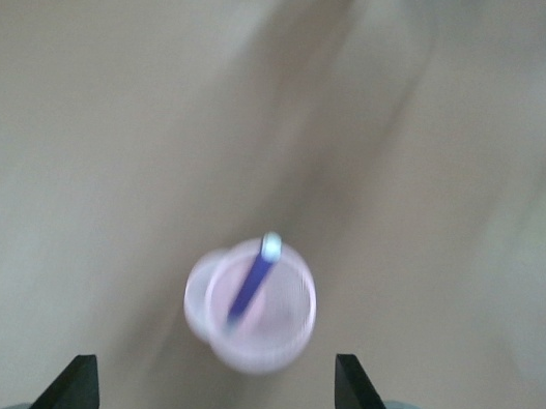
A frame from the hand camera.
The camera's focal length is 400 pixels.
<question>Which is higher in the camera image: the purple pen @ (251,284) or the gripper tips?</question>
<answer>the purple pen @ (251,284)</answer>
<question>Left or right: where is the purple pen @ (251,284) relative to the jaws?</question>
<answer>right</answer>
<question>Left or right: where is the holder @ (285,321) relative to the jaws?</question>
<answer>right</answer>
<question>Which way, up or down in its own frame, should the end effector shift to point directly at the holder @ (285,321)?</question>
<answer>down</answer>
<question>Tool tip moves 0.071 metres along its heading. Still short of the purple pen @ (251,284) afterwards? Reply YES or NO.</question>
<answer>YES</answer>
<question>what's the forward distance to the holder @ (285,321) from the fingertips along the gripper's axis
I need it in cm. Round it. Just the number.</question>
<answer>23</answer>
